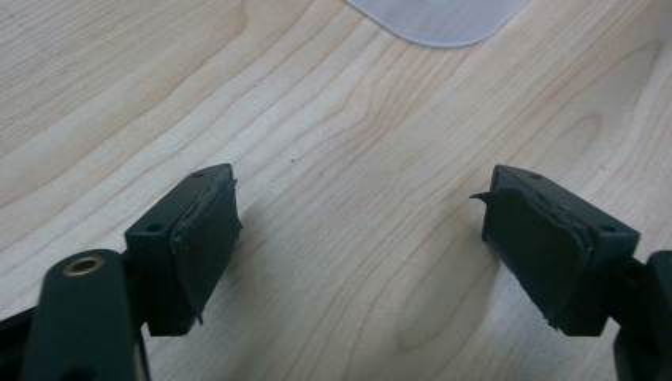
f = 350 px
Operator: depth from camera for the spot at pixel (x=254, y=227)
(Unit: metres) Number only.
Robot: 0.104
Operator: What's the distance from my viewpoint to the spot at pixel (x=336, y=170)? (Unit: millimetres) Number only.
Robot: 111
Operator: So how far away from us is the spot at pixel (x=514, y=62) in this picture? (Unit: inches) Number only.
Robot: 5.1
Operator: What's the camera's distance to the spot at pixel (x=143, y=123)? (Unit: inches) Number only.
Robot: 4.7
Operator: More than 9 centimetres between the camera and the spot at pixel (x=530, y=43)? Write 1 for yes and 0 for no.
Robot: 1
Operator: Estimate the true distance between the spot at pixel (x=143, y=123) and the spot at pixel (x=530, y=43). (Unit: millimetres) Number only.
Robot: 147
